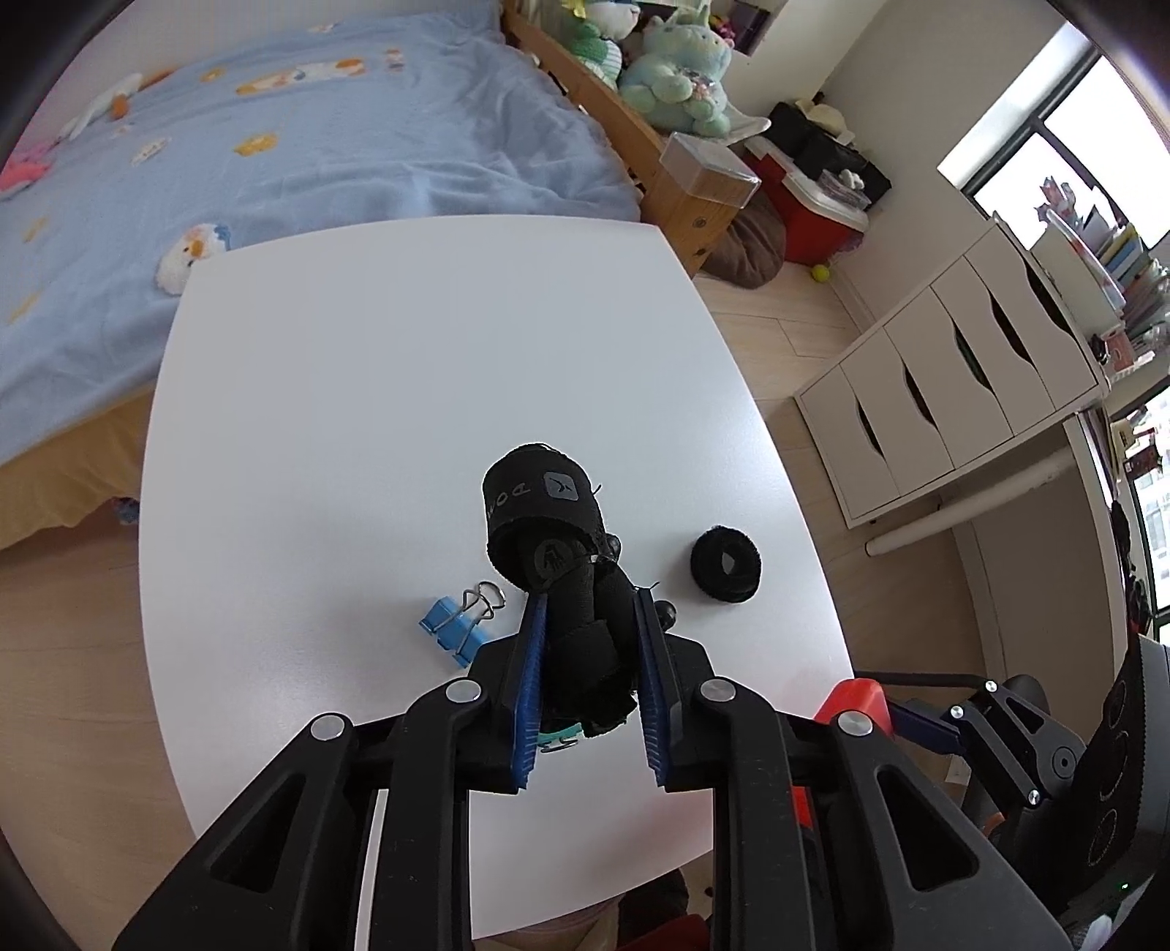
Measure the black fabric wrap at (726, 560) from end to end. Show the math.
Physical size ≈ 3.3 cm
Edge pixels: (717, 599), (734, 530)
Apparent size = sqrt((734 - 717)^2 + (599 - 530)^2) = 71 px
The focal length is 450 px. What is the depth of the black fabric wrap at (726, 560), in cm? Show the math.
Distance = focal length * physical size / apparent size = 450 * 3.3 / 71 = 20.9 cm
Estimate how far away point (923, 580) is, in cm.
97.1
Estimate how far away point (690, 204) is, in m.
0.304
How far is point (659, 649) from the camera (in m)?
0.092
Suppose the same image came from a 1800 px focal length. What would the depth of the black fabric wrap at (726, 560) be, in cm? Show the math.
Distance = focal length * physical size / apparent size = 1800 * 3.3 / 71 = 83.7 cm
